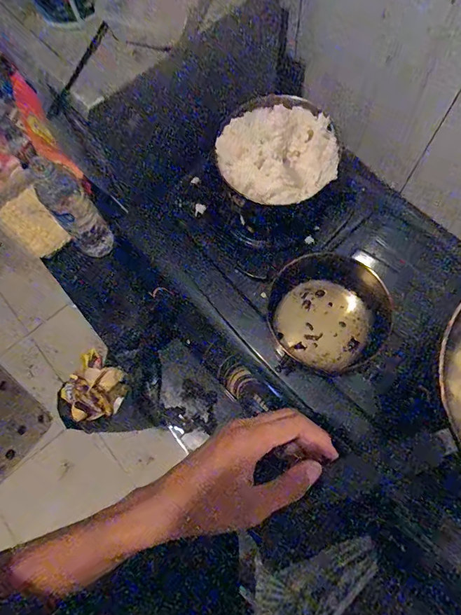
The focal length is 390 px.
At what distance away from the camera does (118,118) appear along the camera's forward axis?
505 millimetres

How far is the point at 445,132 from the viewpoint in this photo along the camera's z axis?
538 millimetres

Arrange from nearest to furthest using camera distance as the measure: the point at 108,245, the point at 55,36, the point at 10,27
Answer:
the point at 10,27 → the point at 55,36 → the point at 108,245

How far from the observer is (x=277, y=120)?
18.68 inches

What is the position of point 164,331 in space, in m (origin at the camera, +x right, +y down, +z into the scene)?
(-0.104, 0.038, 0.615)

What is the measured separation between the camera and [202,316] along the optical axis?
60.9 centimetres

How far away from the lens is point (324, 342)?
50.8cm

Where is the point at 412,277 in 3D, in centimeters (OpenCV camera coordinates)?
(24.6, -4.1, 52.9)

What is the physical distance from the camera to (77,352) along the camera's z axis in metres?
1.319

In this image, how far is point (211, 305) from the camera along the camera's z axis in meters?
0.605

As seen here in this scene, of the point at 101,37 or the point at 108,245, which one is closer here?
the point at 101,37

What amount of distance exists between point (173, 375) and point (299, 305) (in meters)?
0.241

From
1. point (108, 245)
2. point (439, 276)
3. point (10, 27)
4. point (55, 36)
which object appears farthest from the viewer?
point (108, 245)

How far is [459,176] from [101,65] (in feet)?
1.655

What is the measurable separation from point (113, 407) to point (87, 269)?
0.927 feet

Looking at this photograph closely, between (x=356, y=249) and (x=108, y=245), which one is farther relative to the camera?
(x=108, y=245)

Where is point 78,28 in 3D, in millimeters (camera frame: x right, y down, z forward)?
(-194, -357, 499)

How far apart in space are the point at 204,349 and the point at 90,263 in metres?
0.279

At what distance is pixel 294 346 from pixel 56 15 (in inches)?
19.24

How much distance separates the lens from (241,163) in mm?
491

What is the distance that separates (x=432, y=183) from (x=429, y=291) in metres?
0.168

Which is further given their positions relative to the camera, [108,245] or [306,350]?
[108,245]

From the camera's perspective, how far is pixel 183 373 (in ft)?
2.057
